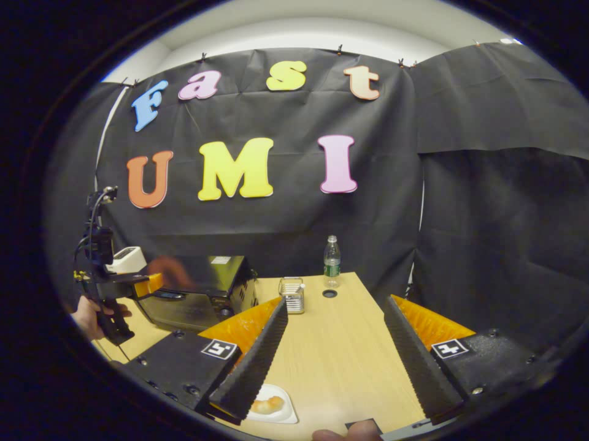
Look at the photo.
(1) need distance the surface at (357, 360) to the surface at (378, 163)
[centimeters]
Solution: 92.1
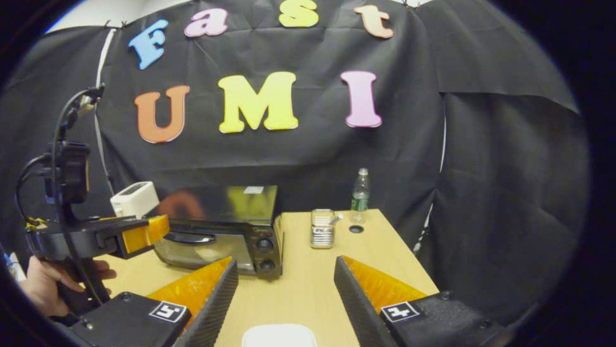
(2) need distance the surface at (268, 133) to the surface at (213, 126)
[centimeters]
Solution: 25.9
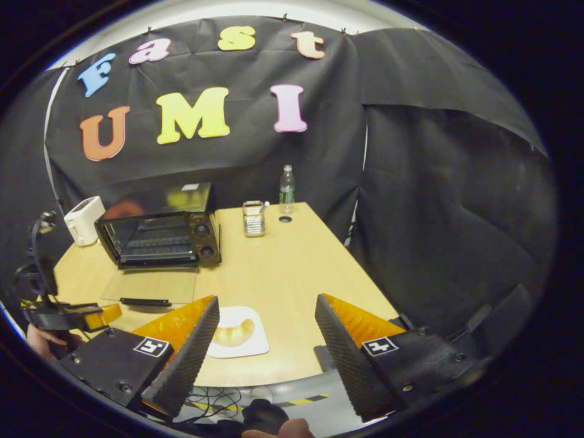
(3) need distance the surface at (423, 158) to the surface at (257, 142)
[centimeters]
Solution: 78.0
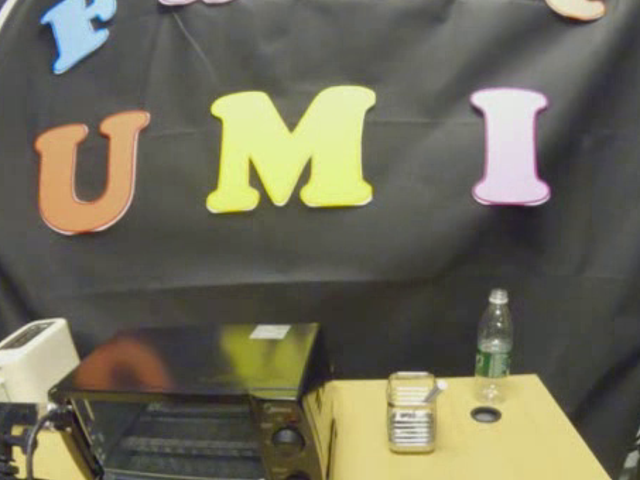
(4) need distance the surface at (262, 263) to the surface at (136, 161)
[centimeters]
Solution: 41.5
